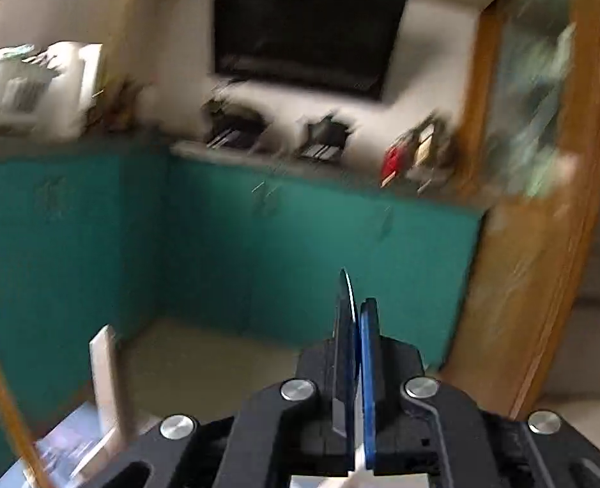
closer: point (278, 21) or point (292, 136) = point (278, 21)
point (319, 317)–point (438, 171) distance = 3 feet
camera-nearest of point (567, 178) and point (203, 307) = point (567, 178)
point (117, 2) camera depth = 5 feet
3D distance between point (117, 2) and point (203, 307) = 5 feet
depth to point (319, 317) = 5 feet
